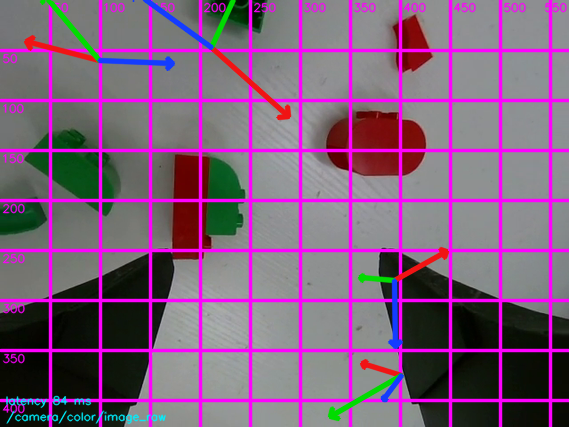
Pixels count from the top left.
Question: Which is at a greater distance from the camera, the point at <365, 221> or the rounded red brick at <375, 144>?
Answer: point at <365, 221>

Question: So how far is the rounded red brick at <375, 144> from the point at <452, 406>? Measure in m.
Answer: 0.176

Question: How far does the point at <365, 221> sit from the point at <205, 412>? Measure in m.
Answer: 0.204

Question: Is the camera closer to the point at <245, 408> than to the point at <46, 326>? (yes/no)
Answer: No

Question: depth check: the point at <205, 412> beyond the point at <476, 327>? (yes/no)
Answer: Yes

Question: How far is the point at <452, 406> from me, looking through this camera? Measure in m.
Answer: 0.085

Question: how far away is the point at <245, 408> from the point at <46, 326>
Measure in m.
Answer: 0.261

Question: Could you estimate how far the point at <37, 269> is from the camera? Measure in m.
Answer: 0.217

